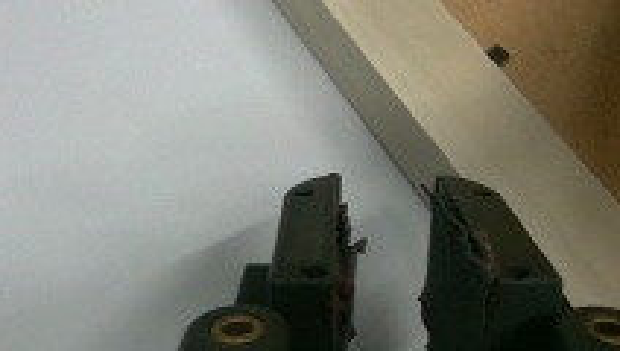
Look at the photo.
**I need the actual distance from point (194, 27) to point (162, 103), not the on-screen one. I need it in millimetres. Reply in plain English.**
Close to 24 mm.

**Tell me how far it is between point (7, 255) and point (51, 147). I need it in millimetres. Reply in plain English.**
I'd say 26 mm.

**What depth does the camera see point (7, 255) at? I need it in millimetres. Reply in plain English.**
128 mm or so.

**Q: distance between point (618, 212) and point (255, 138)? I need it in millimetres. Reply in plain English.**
I get 77 mm.

